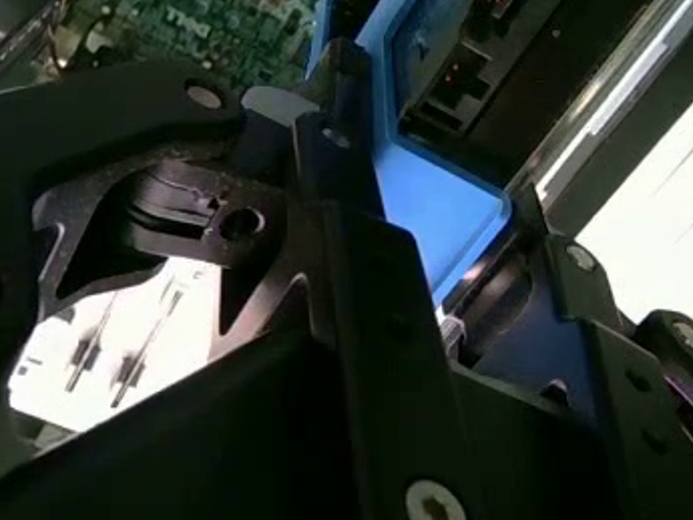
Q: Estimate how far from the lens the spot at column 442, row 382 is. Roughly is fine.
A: Roughly 0.08m from the viewpoint.
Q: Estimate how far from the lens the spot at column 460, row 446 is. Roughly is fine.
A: Roughly 0.08m from the viewpoint.
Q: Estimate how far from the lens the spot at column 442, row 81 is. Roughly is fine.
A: Roughly 0.13m from the viewpoint.
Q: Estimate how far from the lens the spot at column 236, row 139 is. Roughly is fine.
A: Roughly 0.11m from the viewpoint.
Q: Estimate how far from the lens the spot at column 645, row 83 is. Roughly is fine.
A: Roughly 0.30m from the viewpoint.
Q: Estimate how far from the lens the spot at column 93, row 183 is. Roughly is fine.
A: Roughly 0.09m from the viewpoint.
